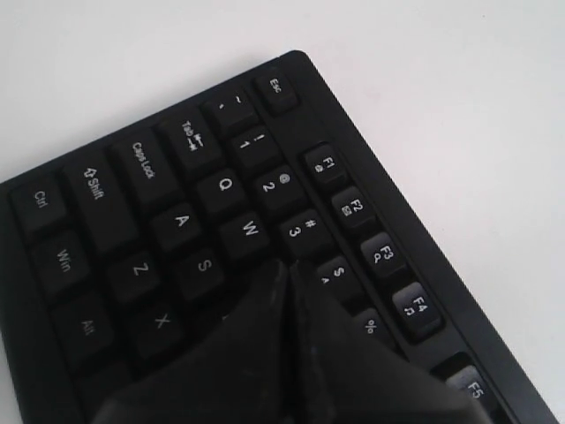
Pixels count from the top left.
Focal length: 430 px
How much further away from here is point (148,84) than the keyboard located at (176,181)?
Answer: Point (148,84) is 1.4 inches farther back.
Taking point (270,163) as the reference, how far behind it is point (388,115) in depth?
Answer: 1.3 inches more distance.
Of point (467,91) and point (427,286), which sits deeper in the scene?
Answer: I think point (467,91).
Estimate depth: point (290,263).
Answer: 5.8 inches from the camera.
Need depth of point (349,276) from the camera.
Answer: It's roughly 5.7 inches from the lens.
What's the as-the-crow-flies distance from point (148,84) to the keyboard located at (176,181)?
Answer: It's about 2.4 inches.
